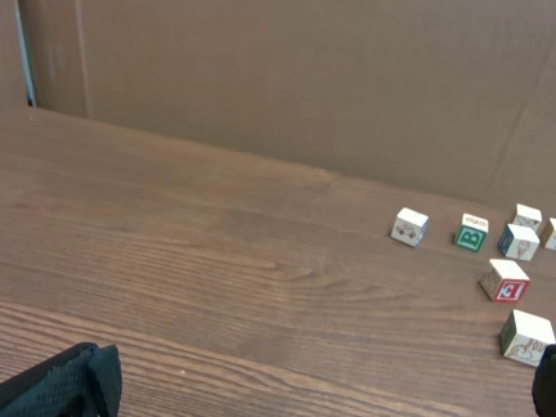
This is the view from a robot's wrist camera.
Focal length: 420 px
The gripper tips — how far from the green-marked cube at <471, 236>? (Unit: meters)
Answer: From the end effector fingertips to the green-marked cube at <471, 236> it is 0.426 m.
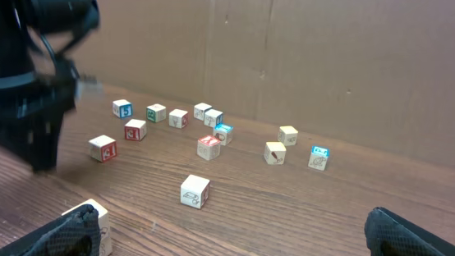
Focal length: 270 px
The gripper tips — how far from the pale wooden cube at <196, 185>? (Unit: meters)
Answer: From the end effector fingertips to the pale wooden cube at <196, 185> it is 0.274 m.
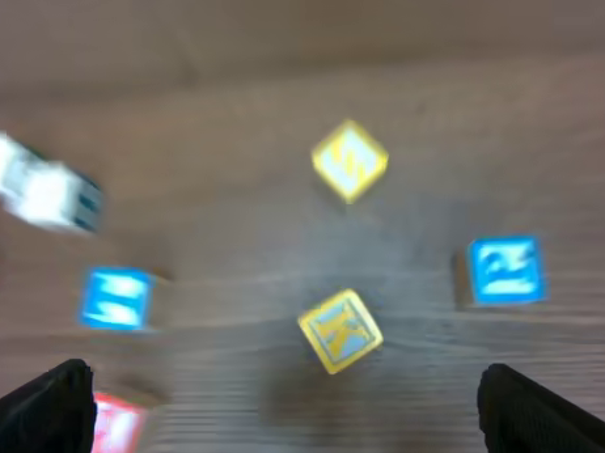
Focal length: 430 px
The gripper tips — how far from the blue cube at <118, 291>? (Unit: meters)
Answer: From the end effector fingertips to the blue cube at <118, 291> it is 0.152 m.
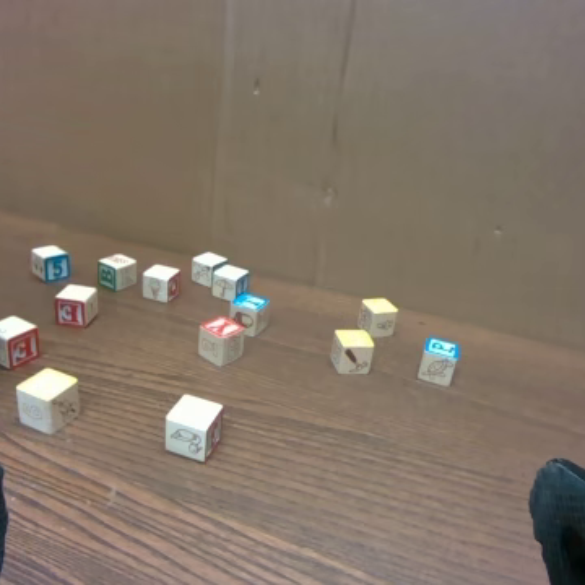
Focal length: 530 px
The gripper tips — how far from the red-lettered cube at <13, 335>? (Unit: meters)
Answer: From the end effector fingertips to the red-lettered cube at <13, 335> it is 0.396 m.
